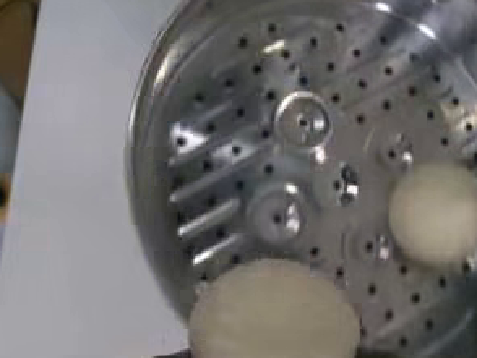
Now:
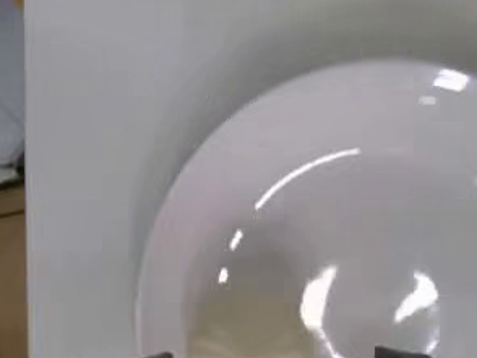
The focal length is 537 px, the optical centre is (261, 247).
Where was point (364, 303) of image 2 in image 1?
out of view
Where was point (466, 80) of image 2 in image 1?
out of view
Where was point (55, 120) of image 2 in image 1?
out of view
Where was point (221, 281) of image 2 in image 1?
out of view
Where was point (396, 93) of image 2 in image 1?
out of view
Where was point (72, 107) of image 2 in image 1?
out of view
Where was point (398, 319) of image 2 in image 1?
out of view
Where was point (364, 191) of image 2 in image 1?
out of view
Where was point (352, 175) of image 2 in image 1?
out of view
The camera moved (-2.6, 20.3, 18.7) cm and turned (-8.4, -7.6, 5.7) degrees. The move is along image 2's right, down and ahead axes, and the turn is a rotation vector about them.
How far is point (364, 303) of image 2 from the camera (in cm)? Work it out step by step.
Match in image 1: out of view, so can't triangulate
Estimated depth ~ 35.9 cm
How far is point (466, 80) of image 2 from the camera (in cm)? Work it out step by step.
Match in image 1: out of view, so can't triangulate
Estimated depth ~ 32.7 cm
